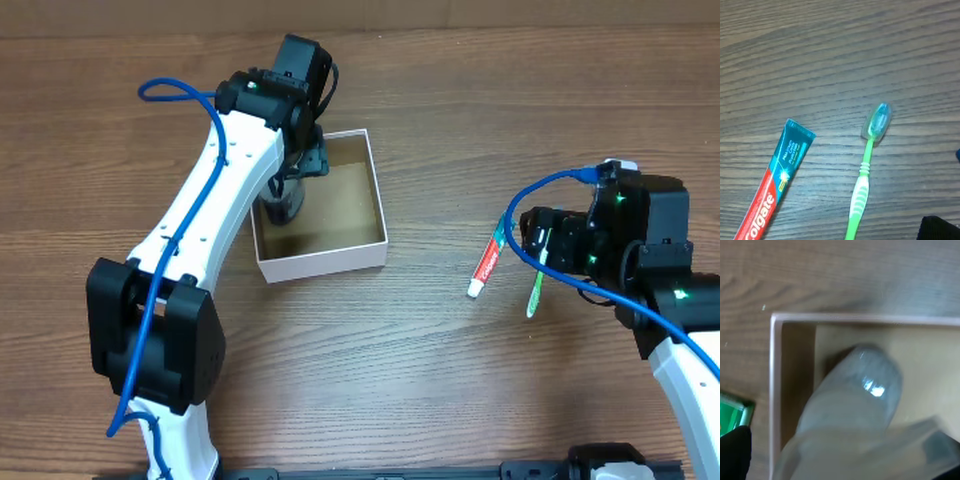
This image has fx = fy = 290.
- the green toothbrush at [859, 190] z distance from camera (millimeters): 255
- distance camera to the surface at [912, 28] (millimeters): 311
- the surface at [909, 53] behind the surface at [936, 239] (depth) (millimeters): 213
- sensor-to-surface at [737, 193] distance (millimeters): 268
